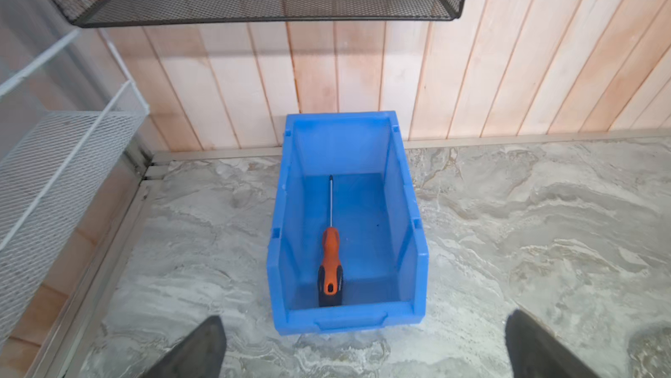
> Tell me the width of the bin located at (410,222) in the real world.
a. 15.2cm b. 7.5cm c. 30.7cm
a
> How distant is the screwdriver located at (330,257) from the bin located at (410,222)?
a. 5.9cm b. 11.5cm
b
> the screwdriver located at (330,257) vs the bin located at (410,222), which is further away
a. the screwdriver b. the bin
a
